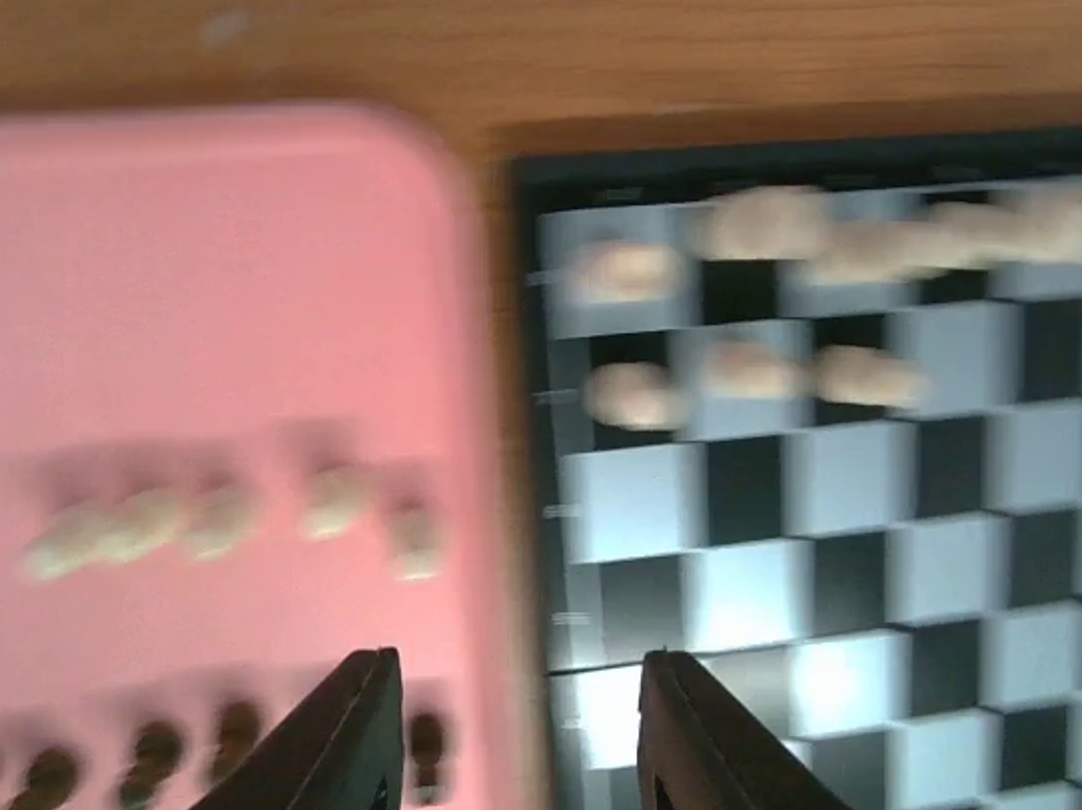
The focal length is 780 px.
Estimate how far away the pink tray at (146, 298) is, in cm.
21.6
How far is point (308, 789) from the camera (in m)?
0.061
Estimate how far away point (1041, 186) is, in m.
0.214
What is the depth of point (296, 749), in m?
0.067
